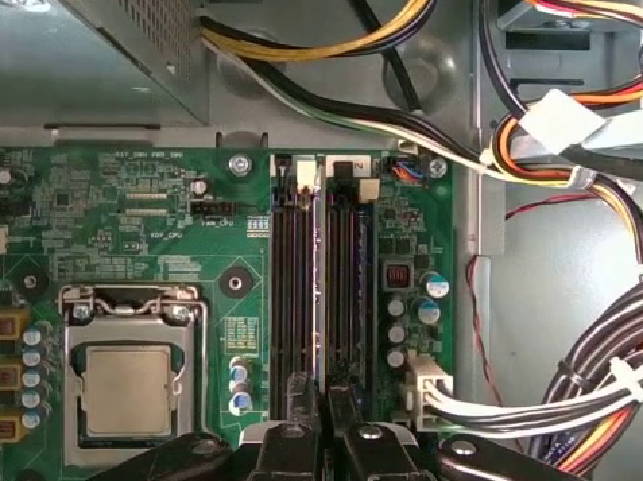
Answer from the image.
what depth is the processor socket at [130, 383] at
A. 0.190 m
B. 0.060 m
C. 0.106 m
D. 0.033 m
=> A
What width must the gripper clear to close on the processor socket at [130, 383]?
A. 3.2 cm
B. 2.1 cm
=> A
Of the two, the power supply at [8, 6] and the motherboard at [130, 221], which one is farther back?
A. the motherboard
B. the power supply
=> A
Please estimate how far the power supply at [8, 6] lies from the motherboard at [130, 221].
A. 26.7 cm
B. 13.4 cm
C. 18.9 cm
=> B
